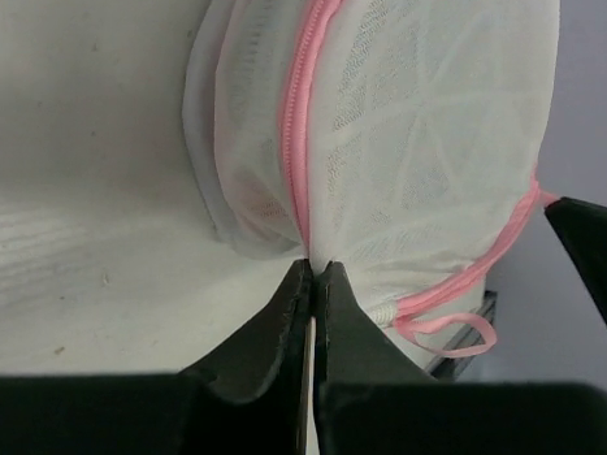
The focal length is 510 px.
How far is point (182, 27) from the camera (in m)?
0.211
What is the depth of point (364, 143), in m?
0.166
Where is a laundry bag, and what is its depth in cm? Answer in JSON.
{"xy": [369, 70], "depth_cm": 15.9}
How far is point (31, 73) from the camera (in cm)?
16.2
